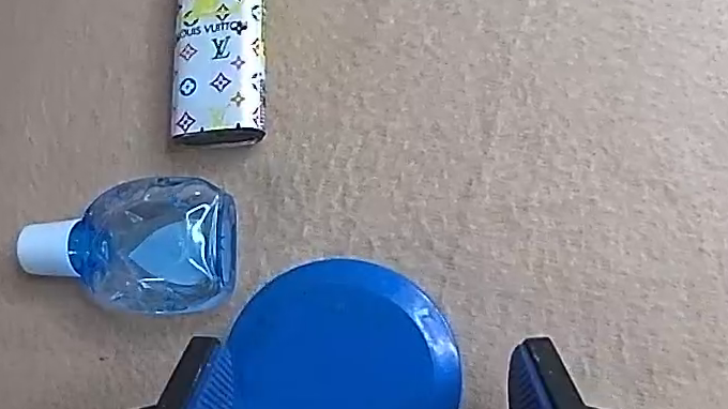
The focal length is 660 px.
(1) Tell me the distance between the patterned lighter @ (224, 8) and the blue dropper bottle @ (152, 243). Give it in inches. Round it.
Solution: Approximately 2 inches
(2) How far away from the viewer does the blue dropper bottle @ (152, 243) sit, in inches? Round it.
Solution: Approximately 6 inches
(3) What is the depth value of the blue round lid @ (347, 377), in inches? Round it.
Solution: Approximately 5 inches
